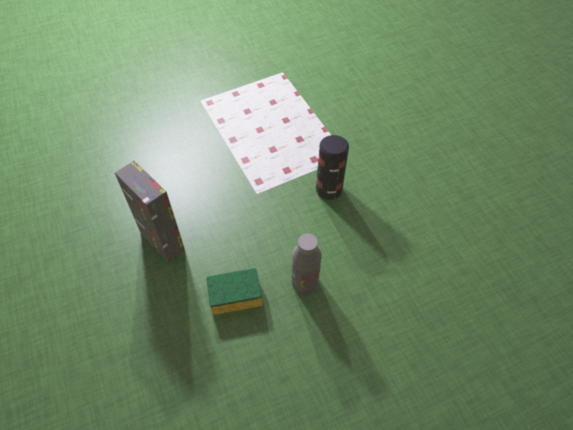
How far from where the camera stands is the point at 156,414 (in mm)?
769

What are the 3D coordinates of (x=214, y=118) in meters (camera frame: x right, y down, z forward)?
(-0.159, -0.213, 1.124)

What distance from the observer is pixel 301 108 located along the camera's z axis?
3.748 ft

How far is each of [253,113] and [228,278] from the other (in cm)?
43.2

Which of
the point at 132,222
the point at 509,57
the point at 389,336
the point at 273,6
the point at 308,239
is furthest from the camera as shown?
the point at 273,6

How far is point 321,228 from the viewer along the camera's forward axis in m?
0.960

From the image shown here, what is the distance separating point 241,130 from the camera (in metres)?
1.103

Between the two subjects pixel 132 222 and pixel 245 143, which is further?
pixel 245 143

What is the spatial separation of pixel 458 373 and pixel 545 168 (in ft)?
1.626

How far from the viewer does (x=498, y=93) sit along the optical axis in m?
1.172

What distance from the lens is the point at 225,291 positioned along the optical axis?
2.774 ft

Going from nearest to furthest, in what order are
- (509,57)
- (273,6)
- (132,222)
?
(132,222), (509,57), (273,6)

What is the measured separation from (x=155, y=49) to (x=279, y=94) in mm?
348

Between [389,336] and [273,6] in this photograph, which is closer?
[389,336]

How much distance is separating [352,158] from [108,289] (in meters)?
0.540

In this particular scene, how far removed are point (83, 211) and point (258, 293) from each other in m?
0.396

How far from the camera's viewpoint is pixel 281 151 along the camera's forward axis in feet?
3.509

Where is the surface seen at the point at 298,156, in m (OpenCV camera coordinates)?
(0.025, -0.122, 1.062)

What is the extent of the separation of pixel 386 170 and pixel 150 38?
69.7 centimetres

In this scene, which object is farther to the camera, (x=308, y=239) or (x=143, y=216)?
(x=143, y=216)

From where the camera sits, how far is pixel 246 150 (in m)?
1.070

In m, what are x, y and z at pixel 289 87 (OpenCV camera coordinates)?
(0.007, -0.297, 1.183)

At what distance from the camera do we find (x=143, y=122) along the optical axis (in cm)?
111.8
